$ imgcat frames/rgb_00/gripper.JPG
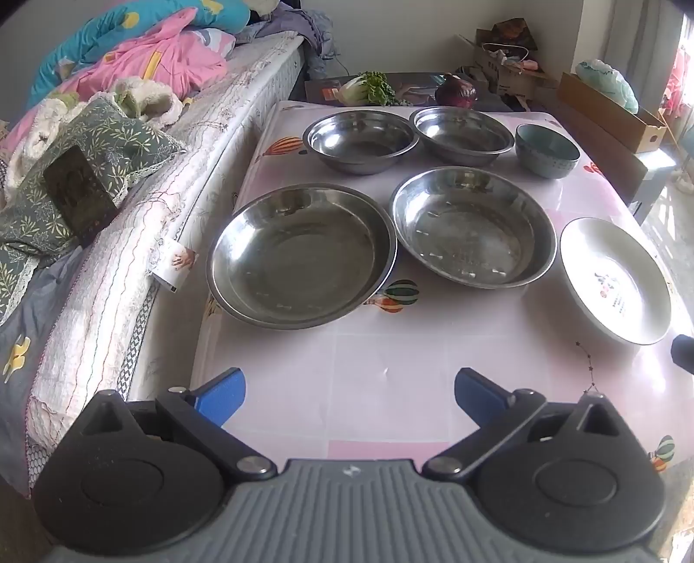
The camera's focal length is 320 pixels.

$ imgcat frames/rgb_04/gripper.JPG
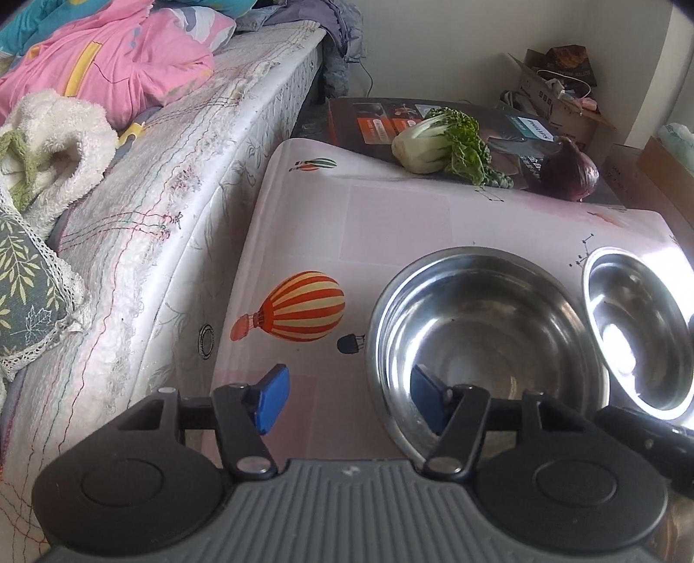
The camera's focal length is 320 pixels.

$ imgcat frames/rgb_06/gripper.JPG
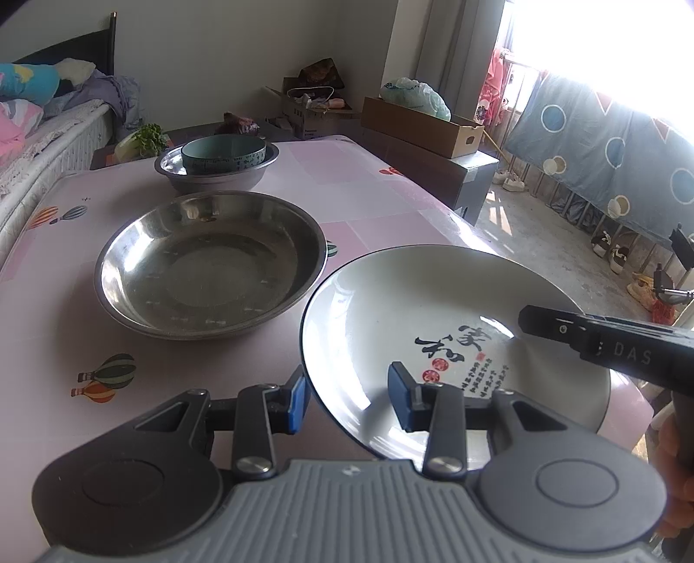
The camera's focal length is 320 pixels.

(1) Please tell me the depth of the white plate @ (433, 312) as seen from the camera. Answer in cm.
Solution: 21.1 cm
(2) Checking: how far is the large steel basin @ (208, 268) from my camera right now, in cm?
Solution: 26.9 cm
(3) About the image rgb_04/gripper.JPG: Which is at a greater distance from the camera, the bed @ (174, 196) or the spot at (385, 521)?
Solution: The bed @ (174, 196)
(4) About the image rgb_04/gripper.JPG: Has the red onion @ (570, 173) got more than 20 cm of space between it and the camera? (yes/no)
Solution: Yes
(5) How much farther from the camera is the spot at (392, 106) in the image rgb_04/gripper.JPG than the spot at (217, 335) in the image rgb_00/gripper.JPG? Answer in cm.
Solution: 24.4 cm
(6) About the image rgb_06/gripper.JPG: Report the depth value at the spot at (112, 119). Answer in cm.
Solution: 110.3 cm
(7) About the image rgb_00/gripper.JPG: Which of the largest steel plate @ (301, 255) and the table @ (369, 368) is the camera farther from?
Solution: The largest steel plate
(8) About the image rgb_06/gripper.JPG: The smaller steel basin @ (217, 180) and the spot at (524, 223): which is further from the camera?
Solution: The spot at (524, 223)
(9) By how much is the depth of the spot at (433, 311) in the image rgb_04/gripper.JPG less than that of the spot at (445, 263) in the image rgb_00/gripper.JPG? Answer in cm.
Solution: 14.8 cm
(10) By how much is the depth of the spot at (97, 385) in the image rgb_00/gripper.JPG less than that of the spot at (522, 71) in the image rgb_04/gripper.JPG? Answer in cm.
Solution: 95.2 cm
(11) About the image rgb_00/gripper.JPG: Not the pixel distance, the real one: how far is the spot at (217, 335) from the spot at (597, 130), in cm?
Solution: 124.7 cm
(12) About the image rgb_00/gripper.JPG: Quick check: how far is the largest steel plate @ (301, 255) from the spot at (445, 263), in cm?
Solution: 16.0 cm
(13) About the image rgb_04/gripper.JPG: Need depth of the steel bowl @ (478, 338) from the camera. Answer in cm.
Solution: 19.2 cm
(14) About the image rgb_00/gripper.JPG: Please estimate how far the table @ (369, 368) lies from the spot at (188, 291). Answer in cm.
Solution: 30.9 cm
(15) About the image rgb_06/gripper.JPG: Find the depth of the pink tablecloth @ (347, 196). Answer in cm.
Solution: 42.3 cm
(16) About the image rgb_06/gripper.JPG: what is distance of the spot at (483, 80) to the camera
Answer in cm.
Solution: 115.6 cm
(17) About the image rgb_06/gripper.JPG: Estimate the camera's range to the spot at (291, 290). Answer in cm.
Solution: 25.4 cm
